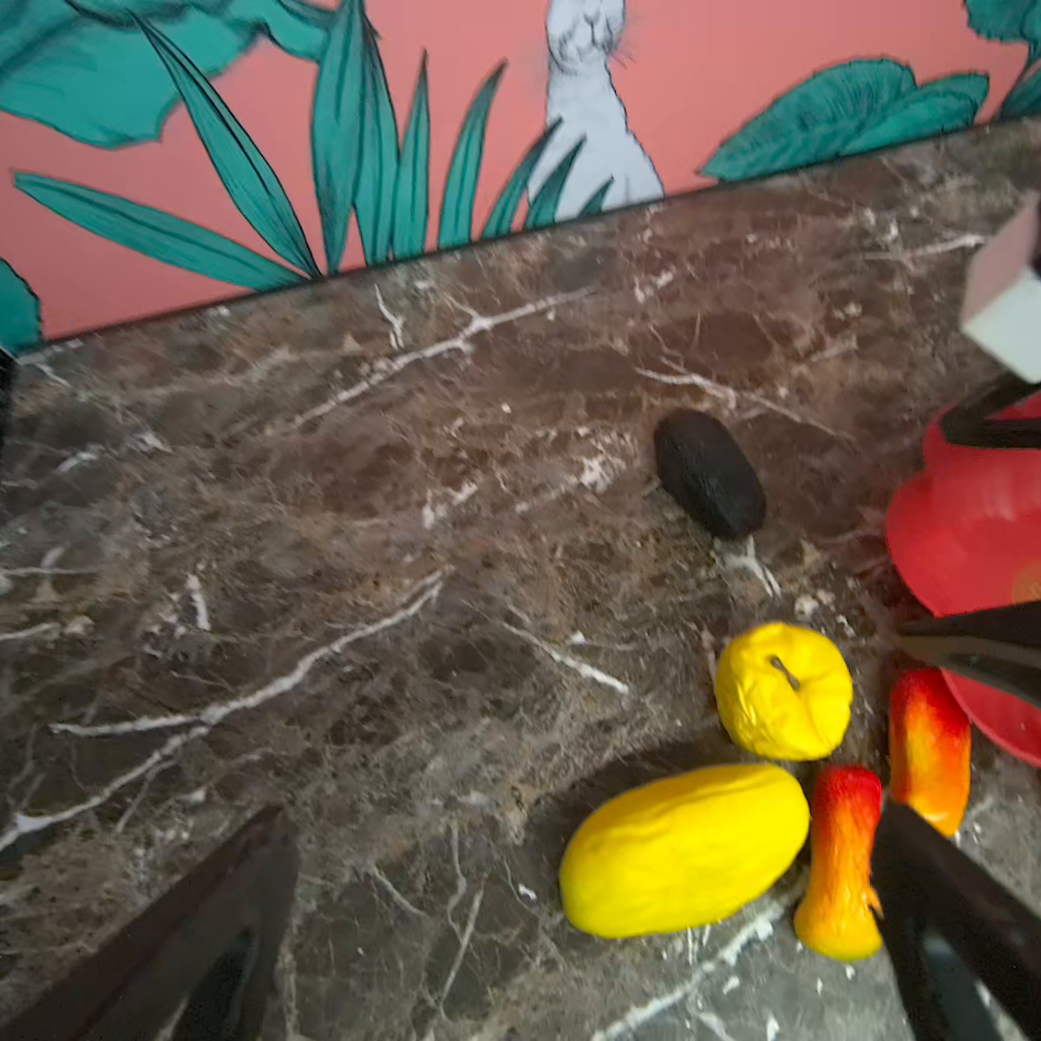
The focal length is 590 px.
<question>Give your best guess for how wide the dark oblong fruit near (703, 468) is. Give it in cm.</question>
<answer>5.2 cm</answer>
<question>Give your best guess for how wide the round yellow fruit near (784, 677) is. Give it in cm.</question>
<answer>6.8 cm</answer>
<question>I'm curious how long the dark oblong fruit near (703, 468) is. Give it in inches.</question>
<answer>3.6 in</answer>
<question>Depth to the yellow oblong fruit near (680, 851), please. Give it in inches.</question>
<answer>10.6 in</answer>
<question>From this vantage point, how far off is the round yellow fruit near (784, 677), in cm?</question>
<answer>30.0 cm</answer>
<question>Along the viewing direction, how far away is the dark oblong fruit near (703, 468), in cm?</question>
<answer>37.4 cm</answer>
